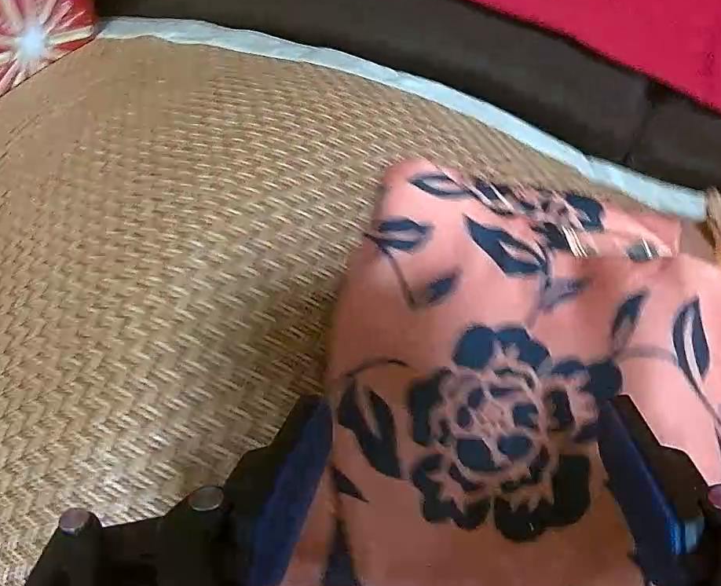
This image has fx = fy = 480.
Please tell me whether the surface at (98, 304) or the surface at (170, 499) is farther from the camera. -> The surface at (98, 304).
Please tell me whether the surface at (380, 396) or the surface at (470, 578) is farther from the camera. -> The surface at (380, 396).
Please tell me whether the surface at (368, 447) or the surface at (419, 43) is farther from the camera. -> The surface at (419, 43).
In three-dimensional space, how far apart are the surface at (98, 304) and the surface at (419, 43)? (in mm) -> Approximately 269 millimeters.
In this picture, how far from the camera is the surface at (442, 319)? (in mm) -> Approximately 147 millimeters.
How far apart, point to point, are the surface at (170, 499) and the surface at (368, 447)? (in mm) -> Approximately 67 millimeters.
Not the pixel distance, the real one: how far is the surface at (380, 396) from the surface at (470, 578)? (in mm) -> Approximately 57 millimeters.
